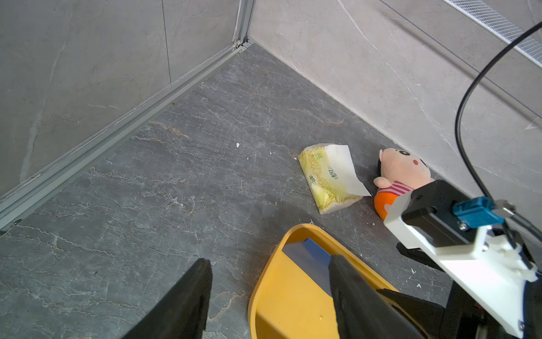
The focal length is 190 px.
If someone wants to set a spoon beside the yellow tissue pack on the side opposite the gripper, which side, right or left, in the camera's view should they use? right
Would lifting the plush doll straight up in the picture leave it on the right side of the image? yes
